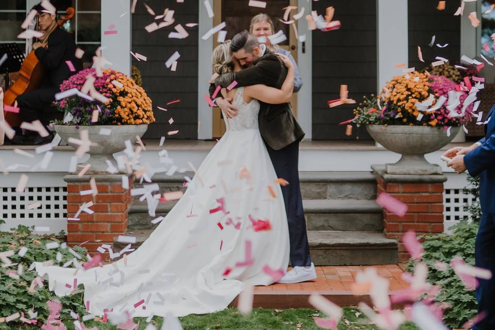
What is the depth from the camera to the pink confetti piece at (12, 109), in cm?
737.9
